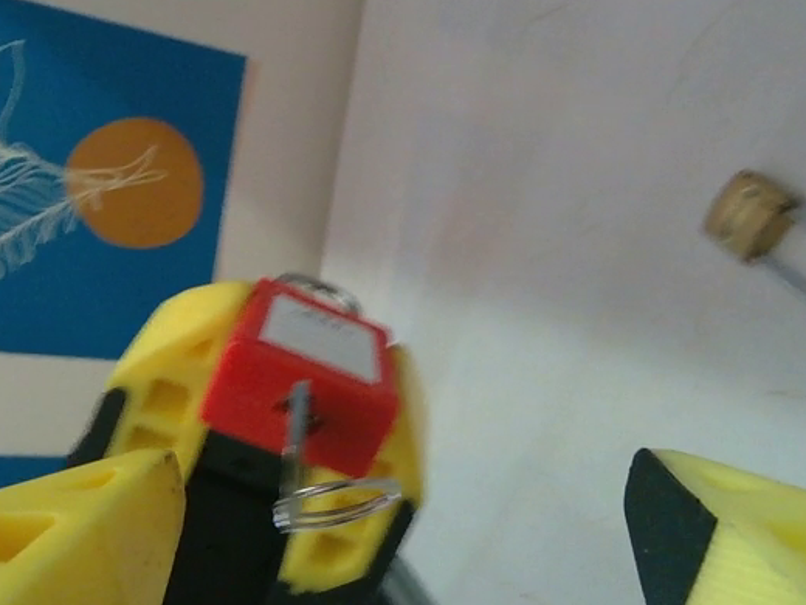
(1) Does dragging the small brass padlock seen at (750, 216) rightward take it away from the middle of the image?
Solution: Yes
(2) To get the small brass padlock seen at (750, 216) more centred, should the arm rotate the camera a bit right?
Solution: Yes
